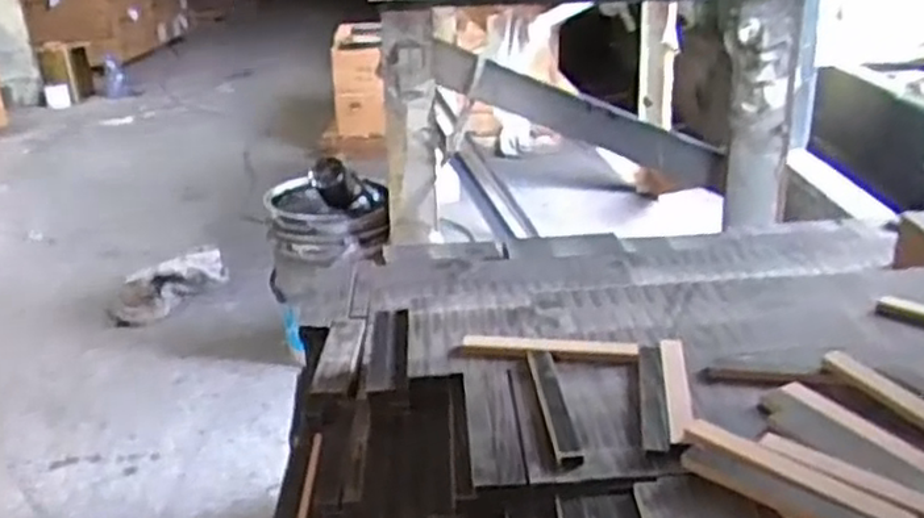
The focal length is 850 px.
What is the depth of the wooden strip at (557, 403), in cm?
76.3
